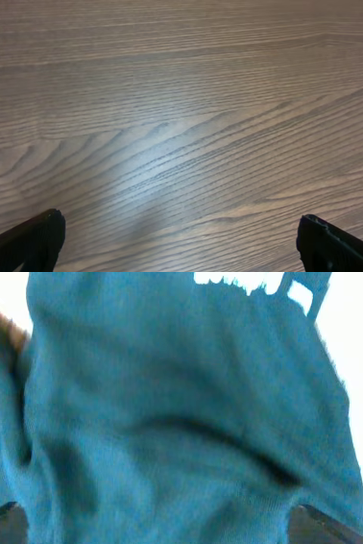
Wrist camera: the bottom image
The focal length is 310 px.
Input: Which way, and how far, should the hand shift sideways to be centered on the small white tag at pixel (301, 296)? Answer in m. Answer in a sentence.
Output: In the left-right direction, the small white tag at pixel (301, 296) is displaced from the claw by 0.065 m to the right.
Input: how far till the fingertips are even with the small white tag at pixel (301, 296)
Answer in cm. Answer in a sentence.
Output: The forward distance from the fingertips along the gripper's pointing direction to the small white tag at pixel (301, 296) is 7.7 cm.
